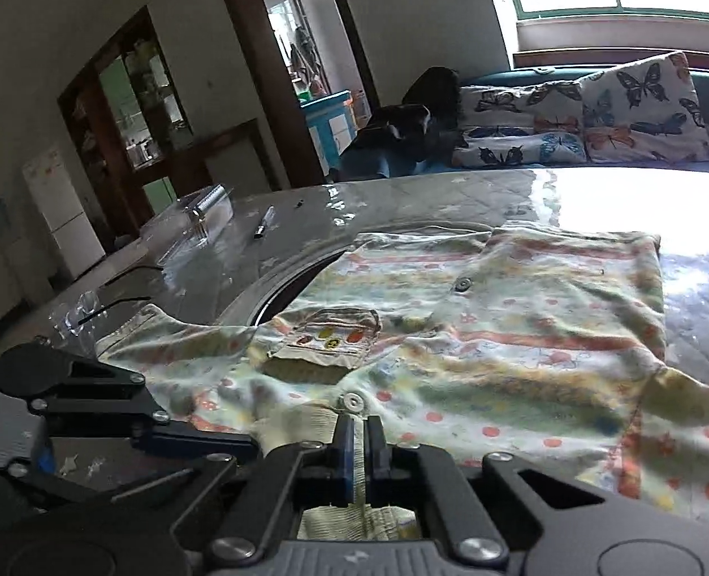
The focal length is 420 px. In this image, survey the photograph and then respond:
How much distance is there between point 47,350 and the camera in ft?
0.602

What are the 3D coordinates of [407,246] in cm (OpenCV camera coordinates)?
(5.7, -4.6, 45.2)

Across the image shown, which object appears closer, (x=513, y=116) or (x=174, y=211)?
(x=174, y=211)

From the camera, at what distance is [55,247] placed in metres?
3.664

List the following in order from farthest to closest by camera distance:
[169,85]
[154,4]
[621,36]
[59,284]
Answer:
[59,284], [169,85], [154,4], [621,36]

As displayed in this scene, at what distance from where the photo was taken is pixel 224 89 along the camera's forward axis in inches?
107.29

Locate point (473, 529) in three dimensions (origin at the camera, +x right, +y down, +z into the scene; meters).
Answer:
(0.019, 0.038, 0.057)

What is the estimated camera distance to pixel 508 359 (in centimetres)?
25.0

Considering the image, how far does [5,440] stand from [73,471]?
19.2cm

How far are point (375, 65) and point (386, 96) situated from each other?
198 millimetres

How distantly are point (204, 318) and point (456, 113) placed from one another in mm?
1775

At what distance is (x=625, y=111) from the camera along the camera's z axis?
4.580 feet

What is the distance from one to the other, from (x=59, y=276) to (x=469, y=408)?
16.557 feet

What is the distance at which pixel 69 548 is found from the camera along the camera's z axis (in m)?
0.043

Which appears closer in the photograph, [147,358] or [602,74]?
[147,358]

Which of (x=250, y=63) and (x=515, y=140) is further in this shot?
(x=250, y=63)

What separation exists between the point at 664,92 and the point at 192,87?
3080 millimetres

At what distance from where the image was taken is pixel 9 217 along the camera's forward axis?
3.395 metres

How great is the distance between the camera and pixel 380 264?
0.431 m

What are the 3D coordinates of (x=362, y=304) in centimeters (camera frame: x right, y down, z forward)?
(0.7, 1.4, 37.2)

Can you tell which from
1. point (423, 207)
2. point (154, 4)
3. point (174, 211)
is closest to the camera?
point (423, 207)

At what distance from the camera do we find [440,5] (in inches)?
69.43

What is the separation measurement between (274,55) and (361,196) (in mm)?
2473
